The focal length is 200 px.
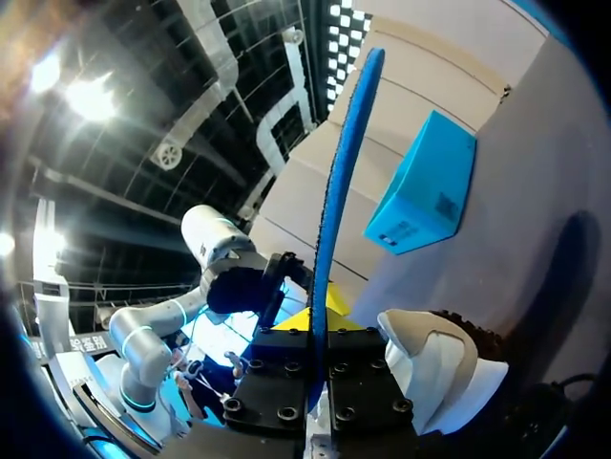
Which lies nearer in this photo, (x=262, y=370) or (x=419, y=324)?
(x=262, y=370)

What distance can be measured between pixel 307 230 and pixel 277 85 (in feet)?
15.431

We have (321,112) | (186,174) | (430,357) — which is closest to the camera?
(430,357)

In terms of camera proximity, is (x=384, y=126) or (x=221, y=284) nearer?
(x=221, y=284)

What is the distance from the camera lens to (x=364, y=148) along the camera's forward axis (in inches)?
80.55

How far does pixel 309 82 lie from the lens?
192.22 inches

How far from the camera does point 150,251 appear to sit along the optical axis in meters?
3.736

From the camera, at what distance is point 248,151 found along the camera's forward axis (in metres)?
5.126

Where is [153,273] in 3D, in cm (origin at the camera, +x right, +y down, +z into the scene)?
(-453.1, 103.0, 403.5)

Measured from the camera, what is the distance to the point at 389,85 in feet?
5.840

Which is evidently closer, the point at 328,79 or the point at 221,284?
the point at 221,284

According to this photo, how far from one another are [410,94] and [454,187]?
223.5 centimetres

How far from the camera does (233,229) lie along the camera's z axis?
311mm

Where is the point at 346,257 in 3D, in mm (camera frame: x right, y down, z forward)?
(255, 213, 1892)

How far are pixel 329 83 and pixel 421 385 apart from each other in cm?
654.3

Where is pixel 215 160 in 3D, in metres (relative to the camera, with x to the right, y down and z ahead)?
(-2.614, -1.887, 4.329)

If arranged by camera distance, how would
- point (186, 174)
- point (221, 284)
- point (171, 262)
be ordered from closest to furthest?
point (221, 284), point (186, 174), point (171, 262)

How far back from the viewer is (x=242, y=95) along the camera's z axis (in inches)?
145.17

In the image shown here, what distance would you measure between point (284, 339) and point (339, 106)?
2573 millimetres

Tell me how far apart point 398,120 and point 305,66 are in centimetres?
470.2

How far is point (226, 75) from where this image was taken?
2.913 metres

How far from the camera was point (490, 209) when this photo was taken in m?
0.225

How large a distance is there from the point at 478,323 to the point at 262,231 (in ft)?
6.787
